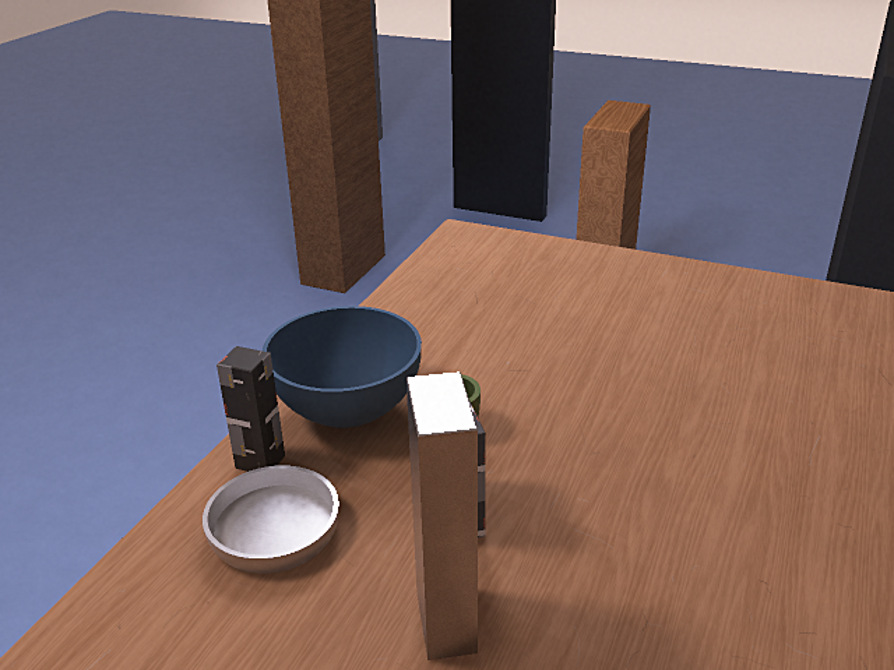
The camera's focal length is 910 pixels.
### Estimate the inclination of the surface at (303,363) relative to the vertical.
35 degrees.

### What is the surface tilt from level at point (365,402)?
78 degrees.

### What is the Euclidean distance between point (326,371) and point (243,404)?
13.2cm.

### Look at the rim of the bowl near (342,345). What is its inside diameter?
12.1cm.

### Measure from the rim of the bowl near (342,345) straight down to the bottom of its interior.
6.2cm.

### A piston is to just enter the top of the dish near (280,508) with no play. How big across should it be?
8.7cm.

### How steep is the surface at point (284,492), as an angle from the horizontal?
2 degrees.

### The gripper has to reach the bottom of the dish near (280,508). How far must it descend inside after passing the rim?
1.4cm.

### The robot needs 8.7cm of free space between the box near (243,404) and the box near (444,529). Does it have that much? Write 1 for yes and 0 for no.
1

